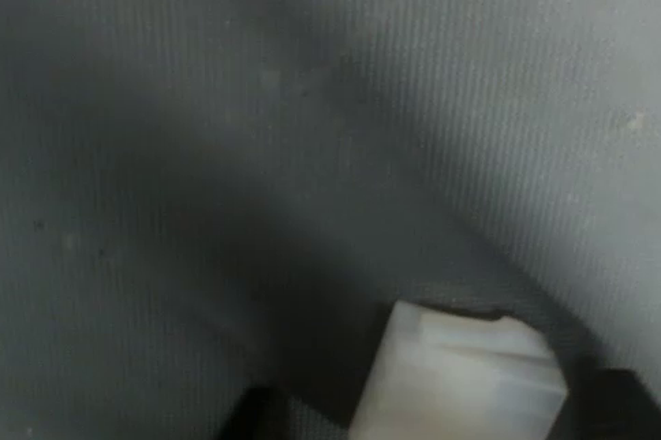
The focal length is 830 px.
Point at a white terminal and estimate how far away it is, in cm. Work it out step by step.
Position in the image: (463, 396)
Edge pixels: (365, 389), (547, 432)
Apparent span = √((547 - 365)² + (432 - 389)²) = 187 px
Real span ≈ 2.5 cm
Distance = focal length × real span / apparent span = 830 × 2.5 / 187 = 11.1 cm
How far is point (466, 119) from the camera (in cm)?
10.3
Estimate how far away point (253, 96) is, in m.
0.101
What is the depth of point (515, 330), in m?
0.114
